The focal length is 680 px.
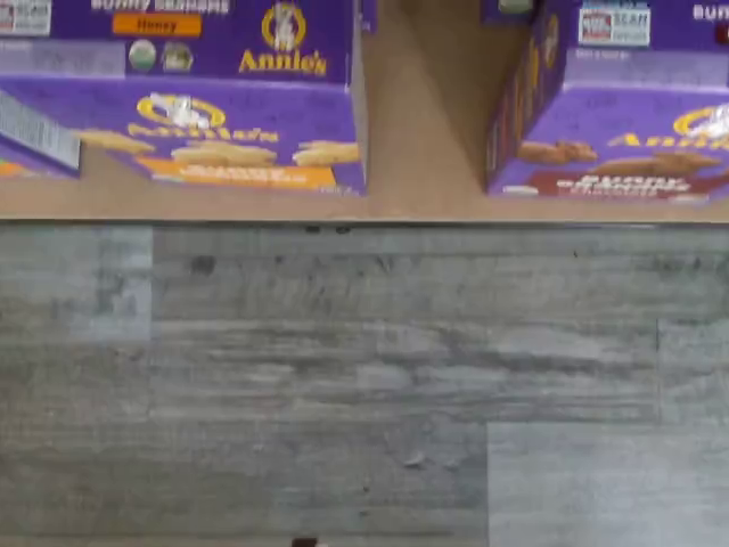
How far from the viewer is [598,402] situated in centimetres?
50.2

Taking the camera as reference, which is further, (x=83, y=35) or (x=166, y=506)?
(x=166, y=506)

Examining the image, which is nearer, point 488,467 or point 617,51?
point 617,51

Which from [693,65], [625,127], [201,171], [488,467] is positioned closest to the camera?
[693,65]

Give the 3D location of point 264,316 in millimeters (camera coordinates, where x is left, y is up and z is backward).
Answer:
(82, -23, -512)

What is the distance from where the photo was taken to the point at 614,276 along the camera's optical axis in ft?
1.668

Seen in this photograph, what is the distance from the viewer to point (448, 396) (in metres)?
0.505

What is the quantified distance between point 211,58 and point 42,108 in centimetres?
9.0

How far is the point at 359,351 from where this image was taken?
509 millimetres

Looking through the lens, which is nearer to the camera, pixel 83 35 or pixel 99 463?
pixel 83 35

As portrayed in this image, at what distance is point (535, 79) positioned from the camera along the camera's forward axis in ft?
0.947

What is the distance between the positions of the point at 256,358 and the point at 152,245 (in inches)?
4.56

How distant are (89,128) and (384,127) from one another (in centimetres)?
19.5

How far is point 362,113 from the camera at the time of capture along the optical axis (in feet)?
1.176

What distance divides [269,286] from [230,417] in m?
0.101

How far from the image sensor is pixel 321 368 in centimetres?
50.8

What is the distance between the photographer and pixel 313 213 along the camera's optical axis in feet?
1.469

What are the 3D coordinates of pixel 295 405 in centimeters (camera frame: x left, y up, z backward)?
(5.8, -8.8, -50.7)

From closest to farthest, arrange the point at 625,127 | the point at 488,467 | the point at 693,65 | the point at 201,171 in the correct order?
the point at 693,65, the point at 625,127, the point at 201,171, the point at 488,467

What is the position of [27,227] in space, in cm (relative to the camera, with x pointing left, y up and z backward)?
(26.0, 4.4, -51.9)

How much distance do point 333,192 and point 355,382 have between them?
152mm

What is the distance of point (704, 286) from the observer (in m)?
0.506

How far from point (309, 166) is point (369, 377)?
197mm
